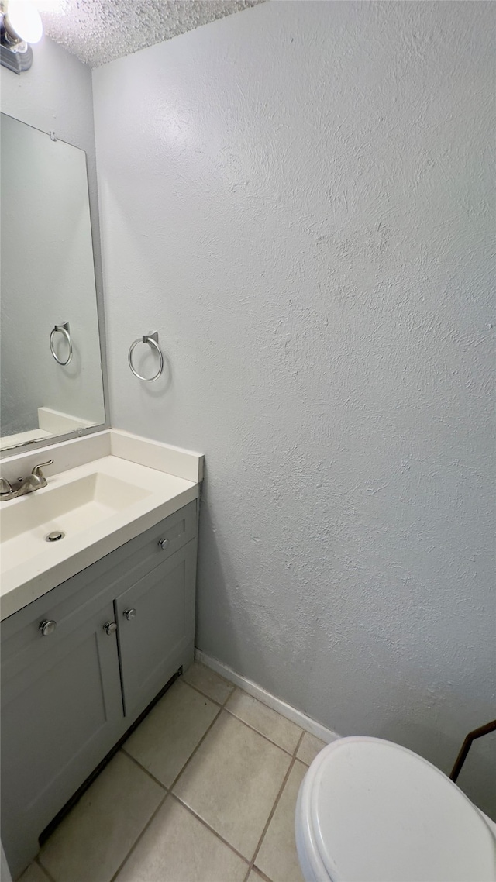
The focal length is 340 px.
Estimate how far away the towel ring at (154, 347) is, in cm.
116.9
